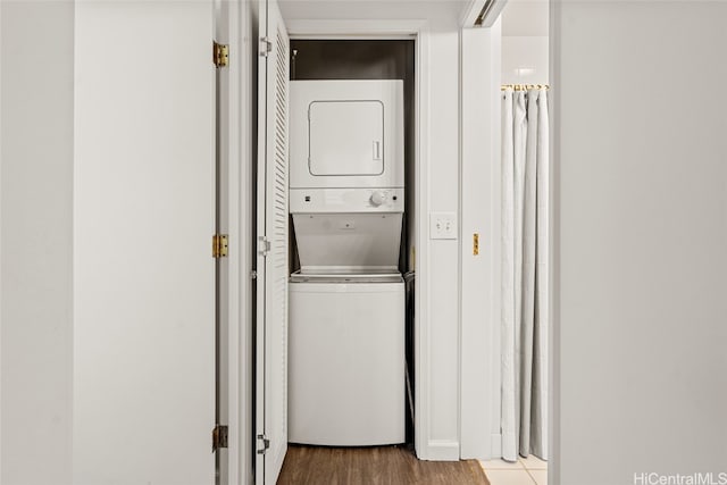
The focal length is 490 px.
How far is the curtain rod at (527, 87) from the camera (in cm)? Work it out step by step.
Edges: (500, 87), (549, 87)
Real size ≈ 23.8 cm
Size in the image = 549 − 500 = 49 px
Distance = focal length × real size / size in the image = 490 × 23.8 / 49 = 238.0 cm
